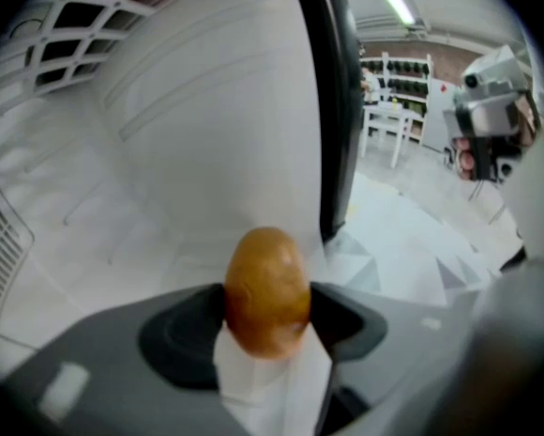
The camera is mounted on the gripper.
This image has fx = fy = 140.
<question>Give me the depth of the orange @ (266, 275). Measure in centimeters. Tell me briefly.</question>
<answer>Looks like 9.1 centimetres.</answer>
<question>If I'm looking through this camera, how far away is pixel (242, 277) in centimeters? Tell me briefly.</question>
<answer>Approximately 9.3 centimetres.</answer>
<question>Give me the direct distance from pixel (254, 336) to the orange @ (266, 275). Measure in centimeters. Tell me briefly.</question>
<answer>About 4.8 centimetres, straight-line.</answer>
<question>How far is pixel (156, 139) away from pixel (356, 305) in centimeters? Answer in a sentence.</question>
<answer>They're about 19.5 centimetres apart.</answer>
<question>In this picture, how far from the camera is pixel (156, 139) in centimeters? Tell me briefly.</question>
<answer>9.5 centimetres, roughly.</answer>
<question>Please determine how far apart pixel (155, 120) and pixel (208, 97) are. Measure in centimeters. Tell me briefly.</question>
<answer>5.5 centimetres or so.</answer>
<question>Where along the depth axis is pixel (254, 336), counting from the camera in centimeters? Answer in a sentence.</question>
<answer>The camera is 8.5 centimetres from pixel (254, 336).</answer>
<question>How far is pixel (147, 146) away from pixel (242, 277) in centimeters? Answer in a sentence.</question>
<answer>The distance is about 14.8 centimetres.</answer>
